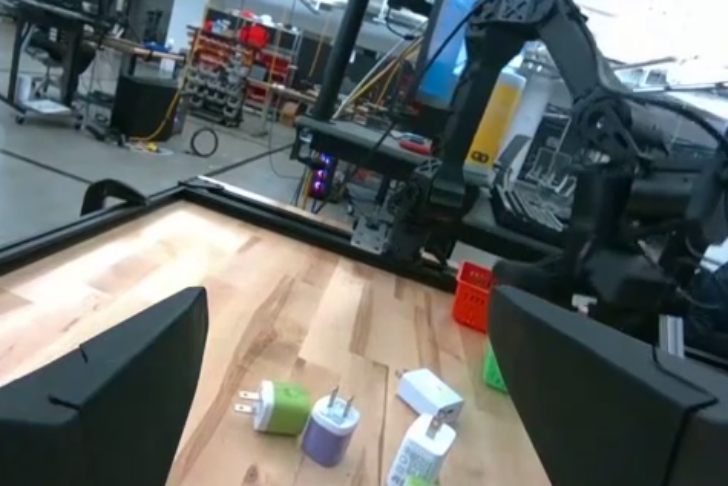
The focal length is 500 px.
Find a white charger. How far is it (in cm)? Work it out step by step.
Pixel: (432, 399)
Edges: (404, 376), (456, 418)
Size in pixels = √((456 − 404)² + (418 − 376)²) = 67 px
True size ≈ 5.6 cm
Distance = focal length × true size / size in pixels = 500 × 5.6 / 67 = 41.8 cm
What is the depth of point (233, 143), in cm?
470.0
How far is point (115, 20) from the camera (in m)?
3.860
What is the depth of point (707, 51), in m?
4.002
